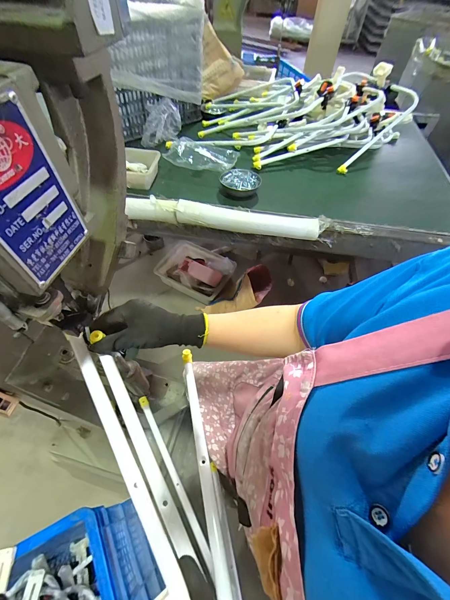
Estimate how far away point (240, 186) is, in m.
0.919
